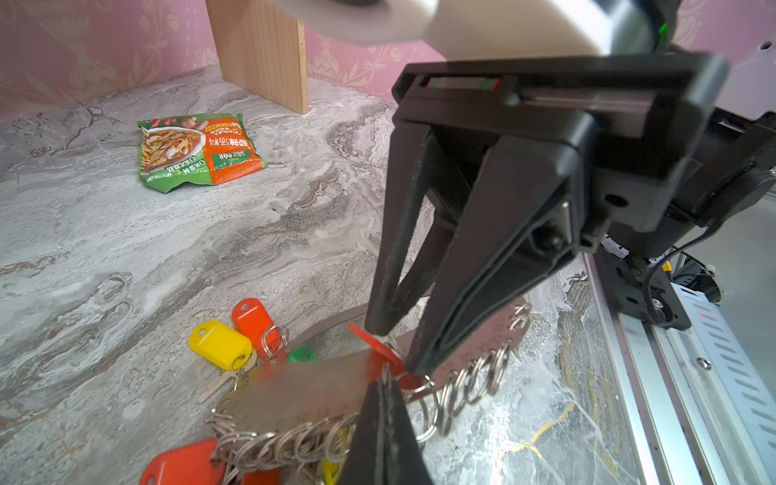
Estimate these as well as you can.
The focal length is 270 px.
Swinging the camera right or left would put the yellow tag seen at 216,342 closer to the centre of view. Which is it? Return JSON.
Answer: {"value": "left"}
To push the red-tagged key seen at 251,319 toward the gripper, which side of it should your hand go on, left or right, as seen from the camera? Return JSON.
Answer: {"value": "left"}
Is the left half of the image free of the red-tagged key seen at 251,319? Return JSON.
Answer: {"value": "no"}
